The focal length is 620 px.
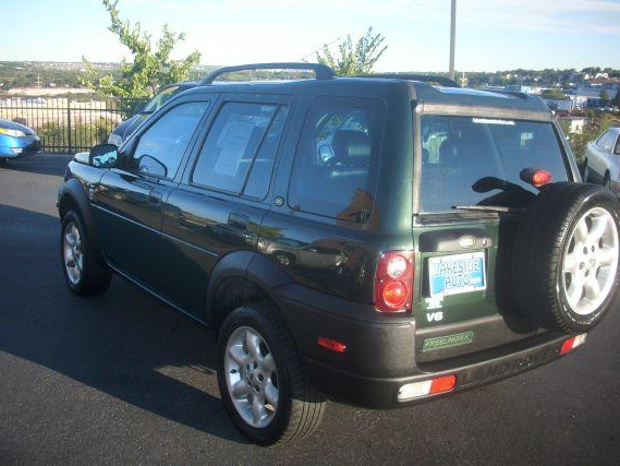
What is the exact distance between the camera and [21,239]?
7578 mm

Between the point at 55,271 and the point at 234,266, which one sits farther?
the point at 55,271

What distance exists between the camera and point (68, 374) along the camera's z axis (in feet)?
13.1

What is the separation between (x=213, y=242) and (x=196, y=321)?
605 millimetres

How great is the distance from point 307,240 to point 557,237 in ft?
3.72

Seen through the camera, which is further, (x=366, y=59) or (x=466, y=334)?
(x=366, y=59)

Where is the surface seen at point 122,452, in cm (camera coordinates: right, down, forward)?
(-95, 111, 316)

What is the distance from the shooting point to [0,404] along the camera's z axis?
3596 millimetres

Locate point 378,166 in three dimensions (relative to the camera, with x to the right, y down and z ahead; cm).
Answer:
(31, -30, 276)

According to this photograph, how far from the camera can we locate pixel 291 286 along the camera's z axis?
9.69ft

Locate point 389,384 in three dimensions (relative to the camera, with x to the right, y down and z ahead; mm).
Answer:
(345, 656, 2691)

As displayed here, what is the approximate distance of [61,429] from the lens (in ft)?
11.0

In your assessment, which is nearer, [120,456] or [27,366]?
[120,456]

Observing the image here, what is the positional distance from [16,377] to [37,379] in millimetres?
140

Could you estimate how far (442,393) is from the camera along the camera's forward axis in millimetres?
2838

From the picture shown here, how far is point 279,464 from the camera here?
122 inches

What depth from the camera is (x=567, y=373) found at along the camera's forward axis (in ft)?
14.1

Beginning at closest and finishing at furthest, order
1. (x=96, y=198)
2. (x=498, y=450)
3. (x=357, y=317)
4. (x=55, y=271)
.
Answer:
(x=357, y=317), (x=498, y=450), (x=96, y=198), (x=55, y=271)

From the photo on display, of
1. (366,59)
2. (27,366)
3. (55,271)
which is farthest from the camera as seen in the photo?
(366,59)

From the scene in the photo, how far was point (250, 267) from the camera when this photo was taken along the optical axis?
3186 mm

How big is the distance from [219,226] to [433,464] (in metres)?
1.69

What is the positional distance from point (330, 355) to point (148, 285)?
2.07 metres

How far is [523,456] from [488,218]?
4.18 feet
